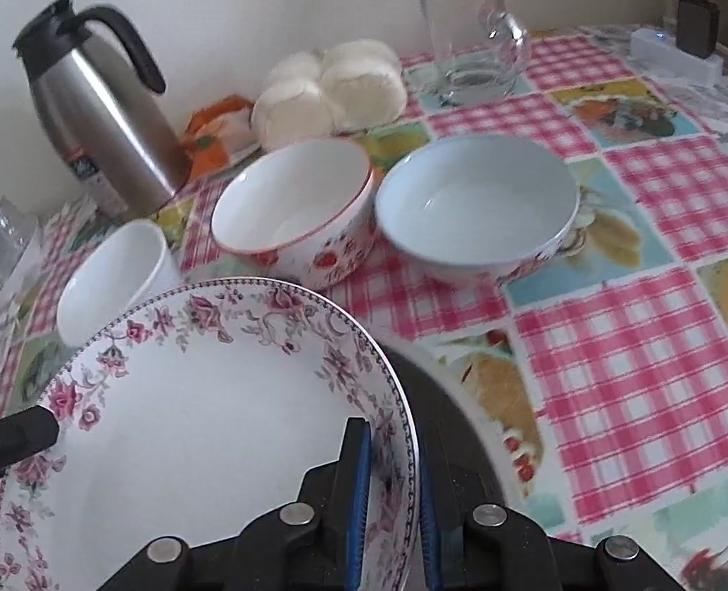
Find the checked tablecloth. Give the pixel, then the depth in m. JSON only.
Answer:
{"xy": [660, 328], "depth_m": 0.199}

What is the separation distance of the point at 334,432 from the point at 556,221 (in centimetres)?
16.1

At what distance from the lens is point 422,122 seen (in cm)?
38.4

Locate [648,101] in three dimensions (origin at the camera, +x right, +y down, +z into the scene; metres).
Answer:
(0.272, -0.194, 0.323)

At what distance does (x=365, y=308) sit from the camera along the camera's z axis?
26.9 cm

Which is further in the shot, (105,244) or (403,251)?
(105,244)

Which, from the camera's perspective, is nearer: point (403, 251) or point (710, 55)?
point (403, 251)

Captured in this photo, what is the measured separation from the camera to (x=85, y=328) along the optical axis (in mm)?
291

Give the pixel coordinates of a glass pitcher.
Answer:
[469, 47]

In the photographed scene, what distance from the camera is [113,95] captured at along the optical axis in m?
0.358

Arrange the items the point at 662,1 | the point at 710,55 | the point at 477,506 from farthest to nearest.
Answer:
1. the point at 662,1
2. the point at 710,55
3. the point at 477,506

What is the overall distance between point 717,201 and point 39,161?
86.7cm

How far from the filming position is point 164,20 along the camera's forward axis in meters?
0.445

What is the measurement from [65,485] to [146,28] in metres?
0.560

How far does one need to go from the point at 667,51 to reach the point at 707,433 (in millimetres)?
431

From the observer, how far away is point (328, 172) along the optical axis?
0.989 feet

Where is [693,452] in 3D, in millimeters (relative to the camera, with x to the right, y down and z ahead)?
(160, 75, 155)

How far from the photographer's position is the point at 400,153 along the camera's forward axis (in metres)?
0.356

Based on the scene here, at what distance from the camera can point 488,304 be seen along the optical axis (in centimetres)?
24.4
